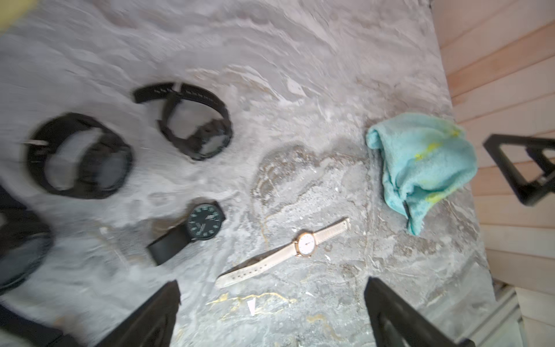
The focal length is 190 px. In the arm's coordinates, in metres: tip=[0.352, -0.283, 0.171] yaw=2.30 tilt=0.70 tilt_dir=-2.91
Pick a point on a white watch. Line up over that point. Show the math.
White watch: at (305, 243)
Spot straight below the gripper: (224, 238)
Offset right in the image ≈ 0.111 m
Offset up in the image ≈ -0.012 m
Image right, in the arm's axes = (cos(yaw), sin(yaw)) = (cos(2.30), sin(2.30)) = (-0.666, 0.746)
Image up, in the arm's axes = (-sin(yaw), cos(yaw)) = (-0.746, -0.666)
Move = offset right × image right + offset up × image up = 0.111 × (-0.666, 0.746) + (-0.012) × (-0.746, -0.666) = (-0.065, 0.091) m
New position = tip + move = (0.352, -0.283) + (-0.065, 0.091) = (0.287, -0.192) m
Length of the move = √((-0.065)² + 0.091²) = 0.112 m
Lined up before the move (within 0.02 m)? 0.112 ≥ 0.02, so no
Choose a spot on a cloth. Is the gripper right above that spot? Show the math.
Cloth: at (420, 162)
Spot straight below the gripper: (224, 238)
Offset right in the image ≈ 0.290 m
Offset up in the image ≈ 0.099 m
Image right, in the arm's axes = (cos(yaw), sin(yaw)) = (cos(2.30), sin(2.30)) = (-0.666, 0.746)
Image up, in the arm's axes = (-sin(yaw), cos(yaw)) = (-0.746, -0.666)
Move = offset right × image right + offset up × image up = 0.290 × (-0.666, 0.746) + 0.099 × (-0.746, -0.666) = (-0.267, 0.150) m
New position = tip + move = (0.352, -0.283) + (-0.267, 0.150) = (0.085, -0.133) m
Length of the move = √((-0.267)² + 0.150²) = 0.306 m
Lined up (within 0.02 m)? 0.306 ≥ 0.02, so no
